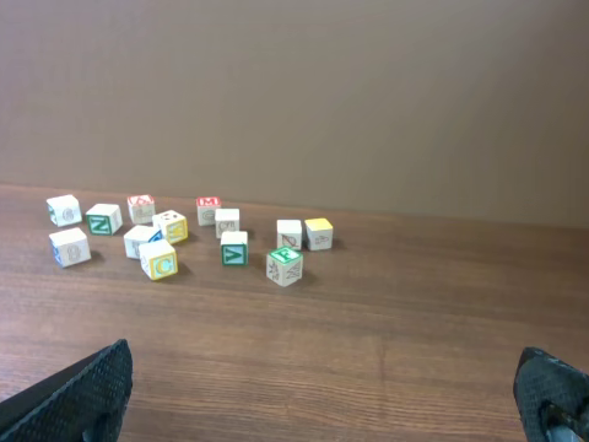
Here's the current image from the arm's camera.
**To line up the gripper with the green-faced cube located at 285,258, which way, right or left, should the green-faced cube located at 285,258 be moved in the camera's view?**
right

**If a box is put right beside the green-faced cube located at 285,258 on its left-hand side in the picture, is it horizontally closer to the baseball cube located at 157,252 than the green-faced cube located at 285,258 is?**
yes

